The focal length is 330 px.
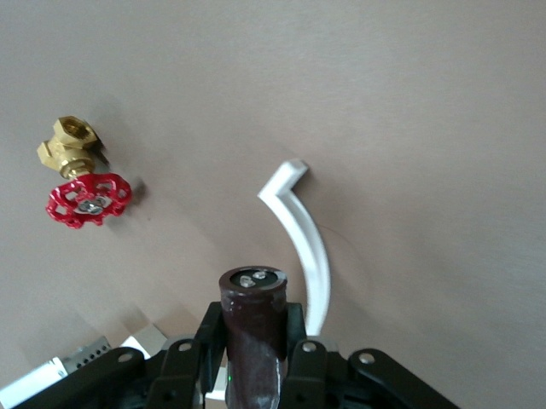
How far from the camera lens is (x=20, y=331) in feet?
1.02

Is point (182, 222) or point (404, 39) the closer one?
point (404, 39)

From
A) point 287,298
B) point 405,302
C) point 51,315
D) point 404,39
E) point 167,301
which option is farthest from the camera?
point 51,315

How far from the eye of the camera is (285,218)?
0.18 m

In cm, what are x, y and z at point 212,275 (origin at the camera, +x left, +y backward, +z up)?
(4.4, -23.0, -4.7)

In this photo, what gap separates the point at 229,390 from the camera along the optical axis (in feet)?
0.48

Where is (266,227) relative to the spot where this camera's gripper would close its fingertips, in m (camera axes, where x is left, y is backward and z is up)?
(-0.005, -0.046, 0.050)

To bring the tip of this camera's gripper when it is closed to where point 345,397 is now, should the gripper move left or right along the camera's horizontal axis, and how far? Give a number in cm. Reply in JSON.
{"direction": "right", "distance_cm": 3.3}

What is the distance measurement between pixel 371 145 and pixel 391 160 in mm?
13

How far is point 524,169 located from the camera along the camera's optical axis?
0.16m

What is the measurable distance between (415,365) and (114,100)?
26.1cm

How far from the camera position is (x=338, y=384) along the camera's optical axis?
4.19 inches

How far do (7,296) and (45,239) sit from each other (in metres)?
0.09

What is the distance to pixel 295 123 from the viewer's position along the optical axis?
0.631ft

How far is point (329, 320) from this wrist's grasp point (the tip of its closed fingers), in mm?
63

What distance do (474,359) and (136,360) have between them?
179mm

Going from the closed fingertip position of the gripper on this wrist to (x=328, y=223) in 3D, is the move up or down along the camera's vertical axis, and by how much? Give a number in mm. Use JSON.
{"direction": "up", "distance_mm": 53}

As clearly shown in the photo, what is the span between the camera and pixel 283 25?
0.18m

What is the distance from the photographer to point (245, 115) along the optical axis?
201 millimetres

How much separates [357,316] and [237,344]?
91 millimetres

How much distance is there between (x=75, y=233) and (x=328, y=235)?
205 millimetres

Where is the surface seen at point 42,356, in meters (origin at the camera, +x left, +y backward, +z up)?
(0.220, -0.309, -0.140)

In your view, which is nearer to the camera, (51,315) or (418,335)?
(418,335)

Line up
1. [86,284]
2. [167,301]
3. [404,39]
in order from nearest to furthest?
[404,39], [167,301], [86,284]

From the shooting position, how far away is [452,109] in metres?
0.17

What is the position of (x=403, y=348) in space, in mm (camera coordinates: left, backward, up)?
(-77, -196, -84)
